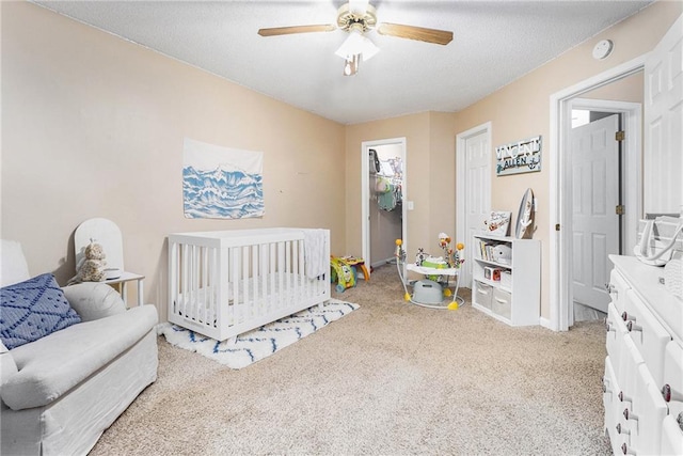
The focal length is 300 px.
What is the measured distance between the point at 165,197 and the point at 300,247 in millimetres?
1207

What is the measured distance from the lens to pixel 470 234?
12.5 feet

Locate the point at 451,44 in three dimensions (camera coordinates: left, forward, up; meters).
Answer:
(-0.84, 2.26, 1.39)

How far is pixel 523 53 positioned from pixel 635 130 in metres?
1.29

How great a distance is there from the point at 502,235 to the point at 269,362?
2.38m

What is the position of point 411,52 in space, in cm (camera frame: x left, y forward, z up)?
(-56, 239, 141)

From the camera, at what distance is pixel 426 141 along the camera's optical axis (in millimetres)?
3867

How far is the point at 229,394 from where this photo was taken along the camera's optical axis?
5.29 feet

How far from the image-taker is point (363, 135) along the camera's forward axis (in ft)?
14.4

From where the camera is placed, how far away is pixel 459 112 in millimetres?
3846

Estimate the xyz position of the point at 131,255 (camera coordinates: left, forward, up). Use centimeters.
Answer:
(161, 229, -21)

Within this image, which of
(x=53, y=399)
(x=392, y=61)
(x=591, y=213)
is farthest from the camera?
(x=591, y=213)

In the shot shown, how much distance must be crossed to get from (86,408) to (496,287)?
2.93 meters

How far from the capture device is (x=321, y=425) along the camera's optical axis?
1.38 meters

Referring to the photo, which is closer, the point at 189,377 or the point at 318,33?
the point at 189,377

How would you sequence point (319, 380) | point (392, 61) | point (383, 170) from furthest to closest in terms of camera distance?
point (383, 170)
point (392, 61)
point (319, 380)

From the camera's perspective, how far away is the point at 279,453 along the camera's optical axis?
122cm

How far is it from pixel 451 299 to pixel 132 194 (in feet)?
10.5

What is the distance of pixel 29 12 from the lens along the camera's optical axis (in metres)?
1.80

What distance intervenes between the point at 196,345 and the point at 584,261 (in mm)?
3763

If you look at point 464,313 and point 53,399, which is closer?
point 53,399

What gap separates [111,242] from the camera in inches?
84.0

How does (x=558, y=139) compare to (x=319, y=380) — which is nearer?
(x=319, y=380)
